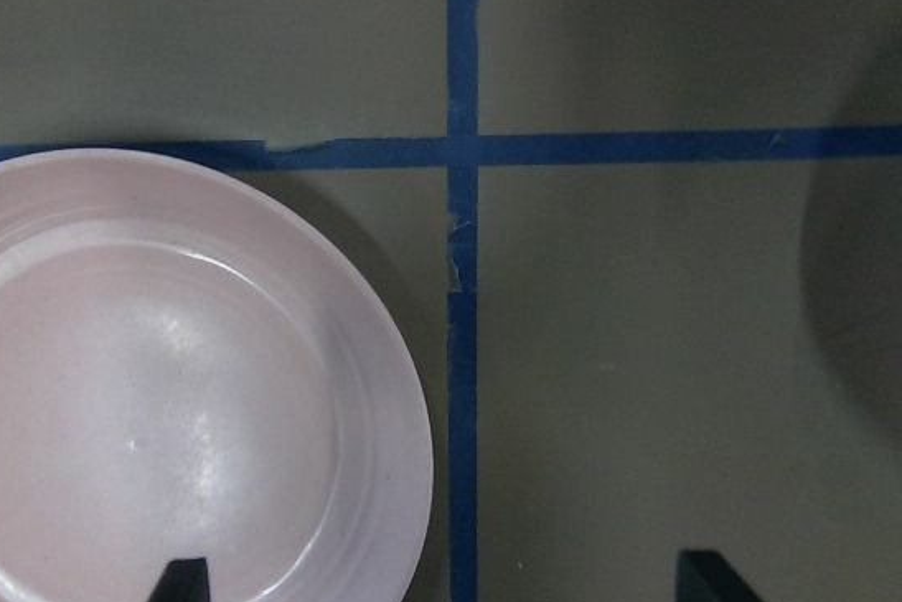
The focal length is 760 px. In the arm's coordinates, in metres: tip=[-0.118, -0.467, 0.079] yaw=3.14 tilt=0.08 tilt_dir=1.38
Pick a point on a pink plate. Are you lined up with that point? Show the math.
Pink plate: pixel (119, 368)
Spot straight below the gripper: (421, 423)
Offset right in the image ≈ -0.097 m
Offset up in the image ≈ 0.019 m
Image right, in the arm's axes = (cos(yaw), sin(yaw)) = (cos(3.14), sin(3.14)) = (-1.000, 0.002)
Image up, in the arm's axes = (-sin(yaw), cos(yaw)) = (-0.002, -1.000)
Move = offset right · image right + offset up · image up = -0.097 · (-1.000, 0.002) + 0.019 · (-0.002, -1.000) = (0.097, -0.019) m
Target = tip + move = (-0.118, -0.467) + (0.097, -0.019) = (-0.021, -0.486) m
Length of the move = √(0.097² + (-0.019)²) = 0.099 m
Lined up (within 0.02 m)? 0.099 ≥ 0.02, so no
